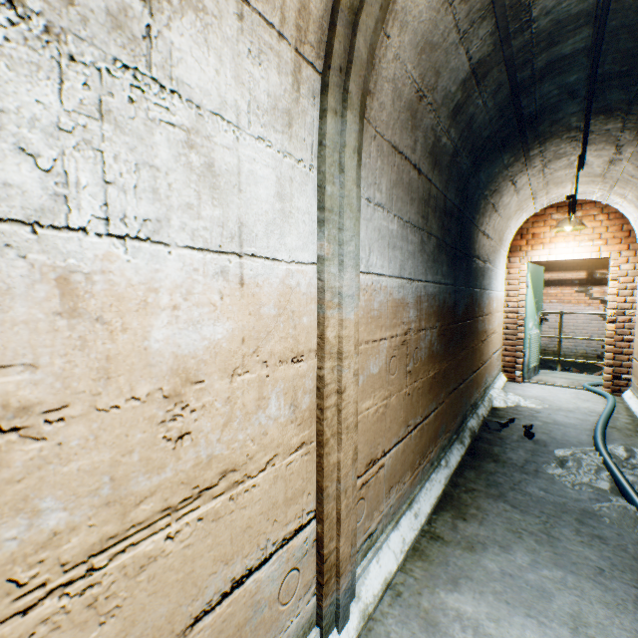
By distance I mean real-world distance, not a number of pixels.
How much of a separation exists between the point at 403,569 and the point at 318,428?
1.18m

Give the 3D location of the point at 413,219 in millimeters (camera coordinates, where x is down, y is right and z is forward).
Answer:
(-610, 580, 1963)

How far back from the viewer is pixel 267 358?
3.29 ft

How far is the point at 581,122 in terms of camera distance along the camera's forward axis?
2.89m

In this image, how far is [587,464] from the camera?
2.71 meters

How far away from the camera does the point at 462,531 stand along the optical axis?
6.66ft

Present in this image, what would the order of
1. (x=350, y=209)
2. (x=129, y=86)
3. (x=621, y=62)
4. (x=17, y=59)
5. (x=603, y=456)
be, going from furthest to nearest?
(x=603, y=456)
(x=621, y=62)
(x=350, y=209)
(x=129, y=86)
(x=17, y=59)

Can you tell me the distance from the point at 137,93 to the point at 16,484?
30.4 inches

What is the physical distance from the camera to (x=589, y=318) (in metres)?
8.70

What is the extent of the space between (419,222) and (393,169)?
1.57 ft

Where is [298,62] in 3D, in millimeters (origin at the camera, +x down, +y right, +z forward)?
(-838, -67, 1041)

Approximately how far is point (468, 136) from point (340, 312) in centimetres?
203

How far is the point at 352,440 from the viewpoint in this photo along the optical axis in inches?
52.7

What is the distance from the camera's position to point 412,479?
214 cm

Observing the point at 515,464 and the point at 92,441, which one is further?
the point at 515,464

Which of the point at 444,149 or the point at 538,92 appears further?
the point at 538,92

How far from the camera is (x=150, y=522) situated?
72 cm

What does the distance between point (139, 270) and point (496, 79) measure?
2544 millimetres

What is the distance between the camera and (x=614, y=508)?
2.21 meters

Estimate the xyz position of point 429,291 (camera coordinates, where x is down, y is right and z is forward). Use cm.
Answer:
(-20, 78, 227)

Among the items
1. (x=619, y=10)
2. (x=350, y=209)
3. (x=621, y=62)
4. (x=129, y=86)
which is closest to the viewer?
(x=129, y=86)

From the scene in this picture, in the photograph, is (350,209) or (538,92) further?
(538,92)

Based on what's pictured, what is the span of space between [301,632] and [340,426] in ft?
2.55
